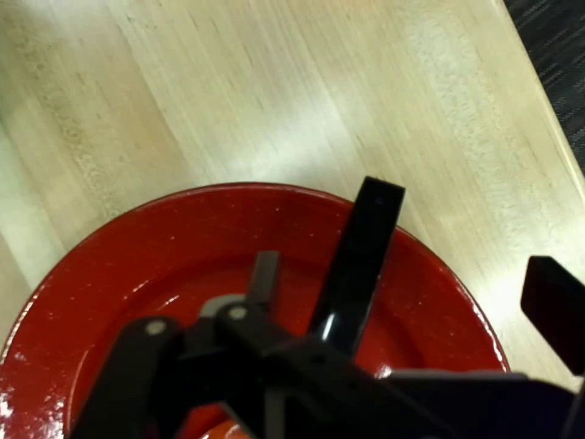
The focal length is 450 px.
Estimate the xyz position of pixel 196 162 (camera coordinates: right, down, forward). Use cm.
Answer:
(-5.0, -3.0, 23.8)

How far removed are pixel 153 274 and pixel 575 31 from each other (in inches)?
54.62

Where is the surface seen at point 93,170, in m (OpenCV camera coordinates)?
(-0.104, -0.026, 0.243)

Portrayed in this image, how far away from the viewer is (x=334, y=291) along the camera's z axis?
172 millimetres

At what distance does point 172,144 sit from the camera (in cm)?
23.9

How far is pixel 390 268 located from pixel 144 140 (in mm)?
143

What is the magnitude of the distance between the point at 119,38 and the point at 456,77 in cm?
17.4

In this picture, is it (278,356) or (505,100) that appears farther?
(505,100)

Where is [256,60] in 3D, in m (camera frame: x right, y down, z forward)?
(-0.018, -0.082, 0.232)

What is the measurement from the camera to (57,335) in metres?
0.23

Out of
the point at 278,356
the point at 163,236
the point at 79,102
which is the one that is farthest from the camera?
the point at 79,102

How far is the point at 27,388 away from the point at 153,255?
0.09m

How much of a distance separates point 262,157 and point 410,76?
0.285ft

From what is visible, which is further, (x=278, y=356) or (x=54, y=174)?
(x=54, y=174)

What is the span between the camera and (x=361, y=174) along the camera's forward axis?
0.23 metres

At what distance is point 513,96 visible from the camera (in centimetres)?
22.2

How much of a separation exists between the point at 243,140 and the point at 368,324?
0.380ft

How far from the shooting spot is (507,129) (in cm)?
22.4

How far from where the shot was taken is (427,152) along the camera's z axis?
0.23m

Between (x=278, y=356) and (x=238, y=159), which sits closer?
(x=278, y=356)

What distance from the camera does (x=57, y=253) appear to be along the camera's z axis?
248mm

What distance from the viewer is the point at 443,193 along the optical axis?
229mm

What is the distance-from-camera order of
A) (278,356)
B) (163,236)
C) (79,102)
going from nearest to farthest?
1. (278,356)
2. (163,236)
3. (79,102)
